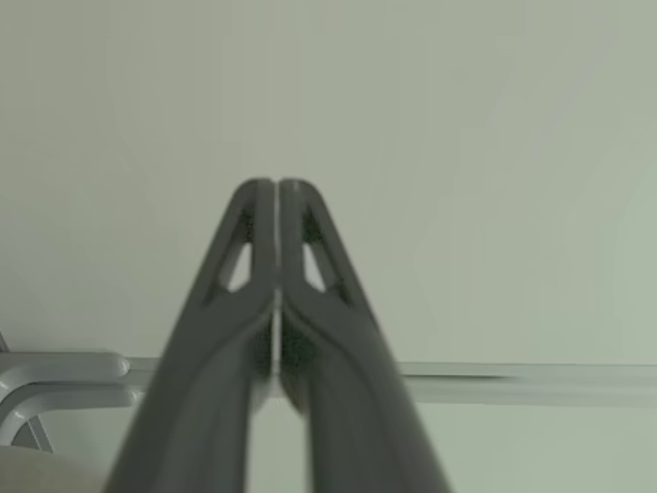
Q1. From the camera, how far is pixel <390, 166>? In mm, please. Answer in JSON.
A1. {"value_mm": 698}

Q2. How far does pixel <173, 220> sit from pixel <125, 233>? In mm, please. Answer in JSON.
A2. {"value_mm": 60}

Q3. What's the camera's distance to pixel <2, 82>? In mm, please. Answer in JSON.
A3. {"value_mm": 627}

